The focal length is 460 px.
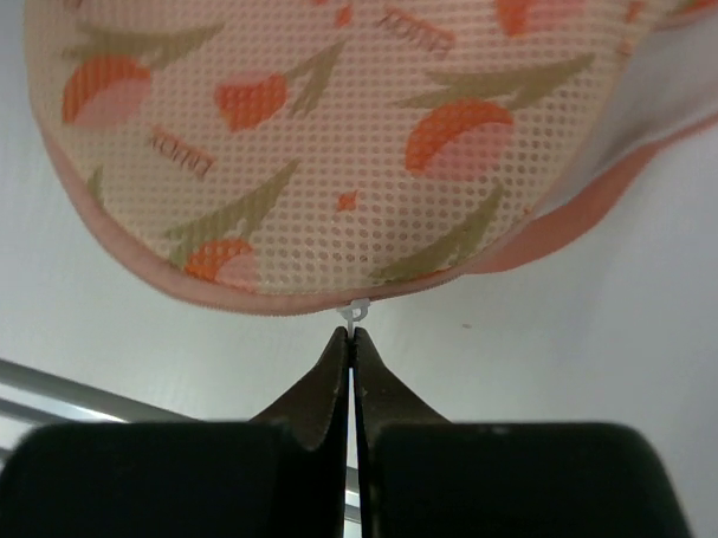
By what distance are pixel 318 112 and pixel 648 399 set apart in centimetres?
20.2

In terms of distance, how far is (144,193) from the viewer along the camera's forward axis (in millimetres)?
135

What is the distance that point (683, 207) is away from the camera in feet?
0.623

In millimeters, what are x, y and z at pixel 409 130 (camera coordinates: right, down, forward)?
(14, -38, 128)

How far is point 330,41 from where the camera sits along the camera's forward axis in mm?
134

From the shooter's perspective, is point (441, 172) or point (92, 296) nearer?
point (441, 172)

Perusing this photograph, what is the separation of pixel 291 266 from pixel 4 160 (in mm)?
150

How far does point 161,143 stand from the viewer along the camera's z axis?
13.6 centimetres

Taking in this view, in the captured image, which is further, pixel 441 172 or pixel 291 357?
pixel 291 357

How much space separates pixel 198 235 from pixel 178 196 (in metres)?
0.013

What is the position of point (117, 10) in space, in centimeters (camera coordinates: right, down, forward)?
(-7.4, -7.9, 14.0)

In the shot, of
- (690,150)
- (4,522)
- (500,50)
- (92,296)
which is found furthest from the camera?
(92,296)

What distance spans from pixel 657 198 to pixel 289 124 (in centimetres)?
15.4

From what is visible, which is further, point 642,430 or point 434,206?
point 642,430

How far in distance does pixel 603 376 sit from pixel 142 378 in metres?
0.219

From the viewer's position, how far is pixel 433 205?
12.8 centimetres

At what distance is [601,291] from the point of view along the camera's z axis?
20.2 cm

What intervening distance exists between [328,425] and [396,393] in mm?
22

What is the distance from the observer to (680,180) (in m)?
0.187

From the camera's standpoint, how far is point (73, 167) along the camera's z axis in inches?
5.47

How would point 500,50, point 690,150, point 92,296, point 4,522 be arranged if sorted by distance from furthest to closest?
1. point 92,296
2. point 690,150
3. point 500,50
4. point 4,522

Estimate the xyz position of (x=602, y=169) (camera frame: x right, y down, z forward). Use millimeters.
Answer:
(97, -39, 183)

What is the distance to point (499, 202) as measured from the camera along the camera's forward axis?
12.9cm
